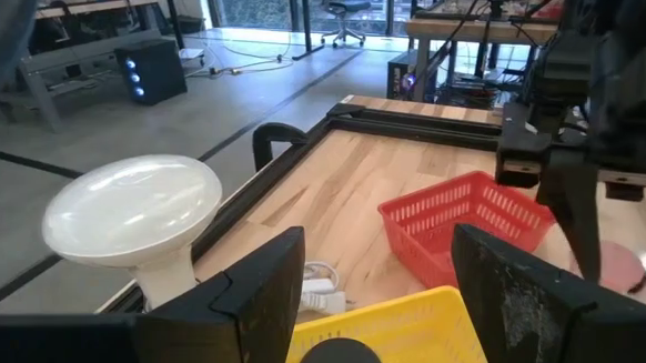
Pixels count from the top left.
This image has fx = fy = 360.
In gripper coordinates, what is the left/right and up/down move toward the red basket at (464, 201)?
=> right: 5.1 inches, then down: 4.7 inches
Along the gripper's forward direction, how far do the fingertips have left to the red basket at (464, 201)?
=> about 12.1 inches
